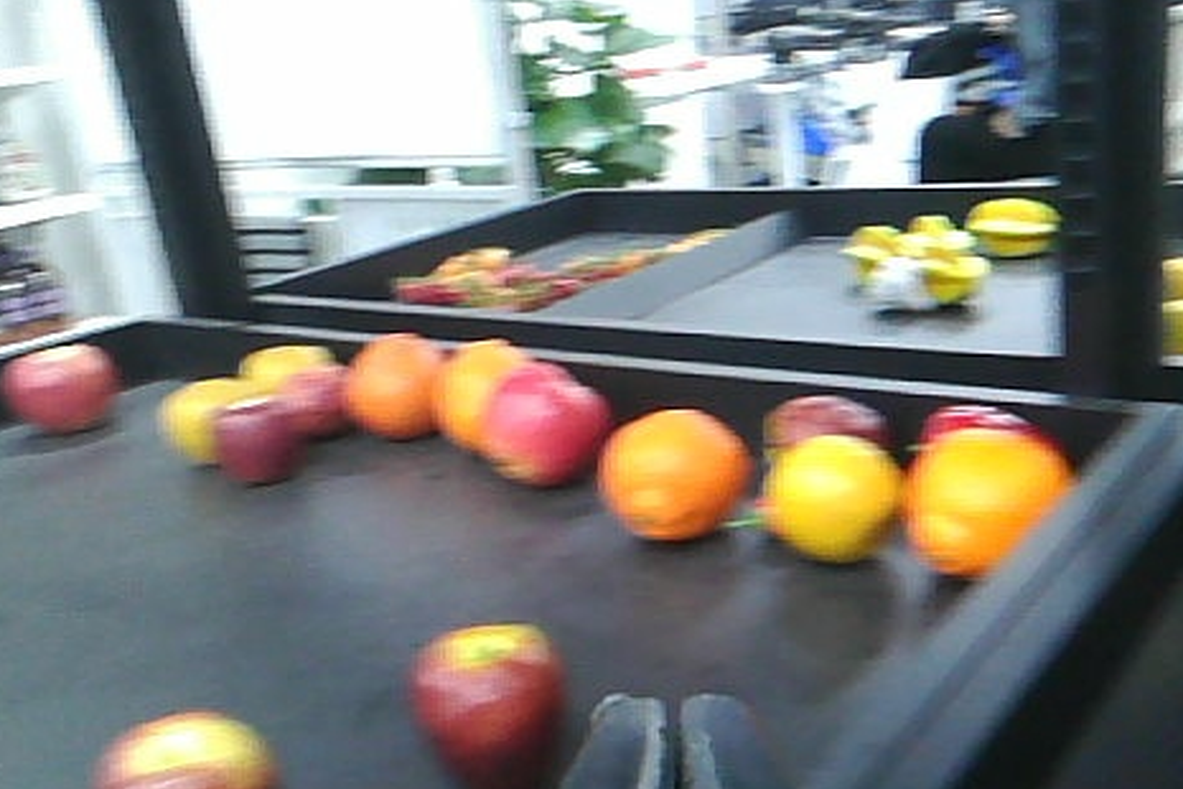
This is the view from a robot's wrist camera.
Horizontally in the image, the dark apple near <484, 683> is, relative to the lemon near <830, 484>, to the left.
The answer for where the lemon near <830, 484> is vertically in the image relative to the dark apple near <484, 683> is up.
